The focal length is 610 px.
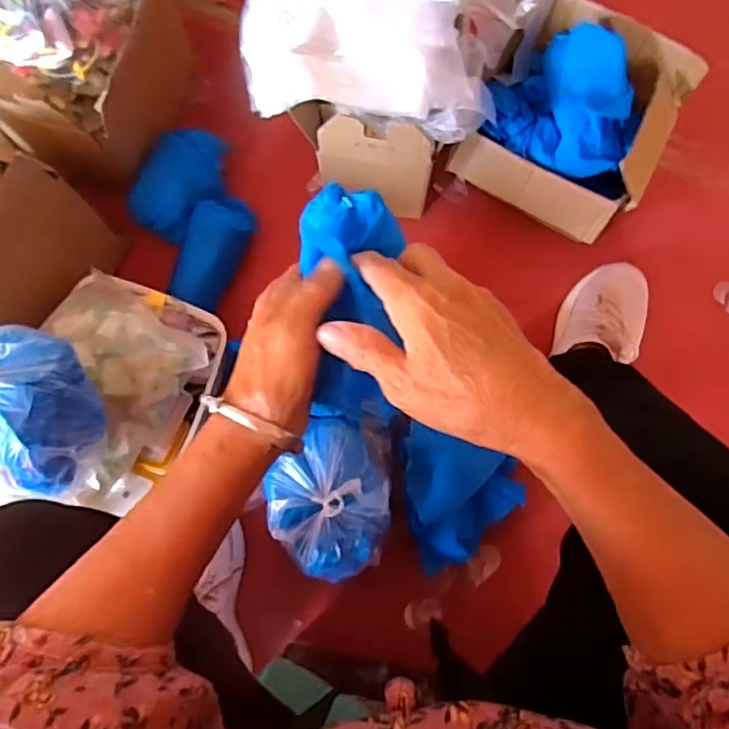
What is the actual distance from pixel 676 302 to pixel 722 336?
79 millimetres

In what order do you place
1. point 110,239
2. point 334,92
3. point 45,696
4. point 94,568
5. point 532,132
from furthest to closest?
point 110,239 > point 532,132 > point 334,92 > point 94,568 > point 45,696

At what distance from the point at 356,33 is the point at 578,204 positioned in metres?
0.309

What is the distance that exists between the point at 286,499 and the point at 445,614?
248 mm

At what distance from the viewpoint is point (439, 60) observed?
0.597 meters

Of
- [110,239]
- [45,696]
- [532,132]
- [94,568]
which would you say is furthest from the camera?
[110,239]

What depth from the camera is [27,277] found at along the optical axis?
686 millimetres

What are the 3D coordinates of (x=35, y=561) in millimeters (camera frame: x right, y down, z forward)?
(-193, 116, 362)

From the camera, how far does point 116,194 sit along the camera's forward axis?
2.582 feet

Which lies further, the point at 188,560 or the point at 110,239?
the point at 110,239

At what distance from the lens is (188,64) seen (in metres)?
0.876

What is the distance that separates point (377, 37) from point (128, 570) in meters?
0.548

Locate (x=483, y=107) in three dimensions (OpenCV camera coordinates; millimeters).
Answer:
(122, -264, 613)

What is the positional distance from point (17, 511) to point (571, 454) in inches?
12.21

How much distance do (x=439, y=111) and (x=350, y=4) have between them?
0.485 feet

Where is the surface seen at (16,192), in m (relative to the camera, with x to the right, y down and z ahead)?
(-0.358, -0.178, 0.622)

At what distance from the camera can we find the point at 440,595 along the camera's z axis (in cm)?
72.8

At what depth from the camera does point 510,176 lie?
70.5 centimetres

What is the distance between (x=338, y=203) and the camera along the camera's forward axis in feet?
1.146

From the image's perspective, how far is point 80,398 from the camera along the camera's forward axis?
1.713ft

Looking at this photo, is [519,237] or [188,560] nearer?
[188,560]

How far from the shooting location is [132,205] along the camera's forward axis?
2.585 feet

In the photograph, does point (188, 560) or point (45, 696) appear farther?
point (188, 560)
